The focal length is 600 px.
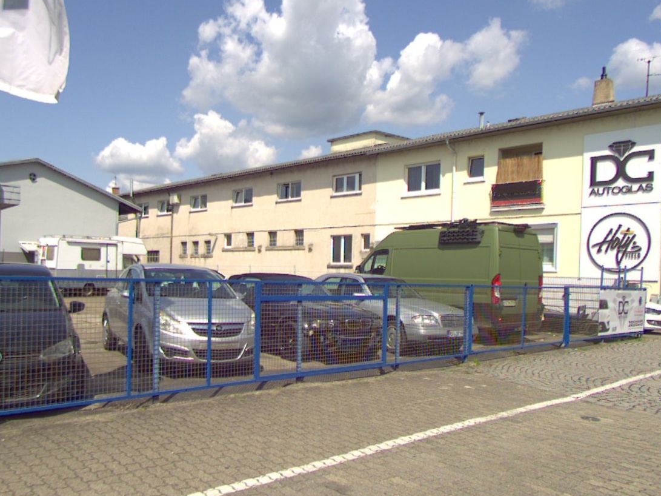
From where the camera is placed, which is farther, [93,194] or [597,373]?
[93,194]

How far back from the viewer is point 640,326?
53.2ft

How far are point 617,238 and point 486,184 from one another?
5.39 m

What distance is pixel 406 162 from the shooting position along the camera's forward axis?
2868 cm

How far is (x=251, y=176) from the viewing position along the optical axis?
36.2 m

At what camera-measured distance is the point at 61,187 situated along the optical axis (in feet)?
110

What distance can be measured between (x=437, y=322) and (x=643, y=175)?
15530 mm

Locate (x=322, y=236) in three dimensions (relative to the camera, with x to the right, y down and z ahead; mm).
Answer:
(-531, -557, 31971)

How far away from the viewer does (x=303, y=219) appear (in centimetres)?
3300

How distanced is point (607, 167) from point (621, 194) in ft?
3.47

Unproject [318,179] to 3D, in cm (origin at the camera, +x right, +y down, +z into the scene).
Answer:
(-73, -346, 3239)

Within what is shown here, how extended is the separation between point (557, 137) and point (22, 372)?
888 inches

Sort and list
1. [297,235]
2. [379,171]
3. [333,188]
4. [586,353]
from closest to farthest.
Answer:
1. [586,353]
2. [379,171]
3. [333,188]
4. [297,235]

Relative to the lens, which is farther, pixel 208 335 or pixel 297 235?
pixel 297 235

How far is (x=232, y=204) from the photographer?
3737cm

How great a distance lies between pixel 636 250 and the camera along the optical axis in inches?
866

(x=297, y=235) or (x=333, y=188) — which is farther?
(x=297, y=235)

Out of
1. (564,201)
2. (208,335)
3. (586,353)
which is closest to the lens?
(208,335)

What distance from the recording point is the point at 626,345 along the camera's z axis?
14.0m

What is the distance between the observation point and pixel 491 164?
25760mm

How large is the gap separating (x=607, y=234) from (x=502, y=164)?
16.4ft

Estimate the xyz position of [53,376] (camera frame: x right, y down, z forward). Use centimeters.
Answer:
(-247, 109, 505)

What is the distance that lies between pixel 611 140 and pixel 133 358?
21220 millimetres
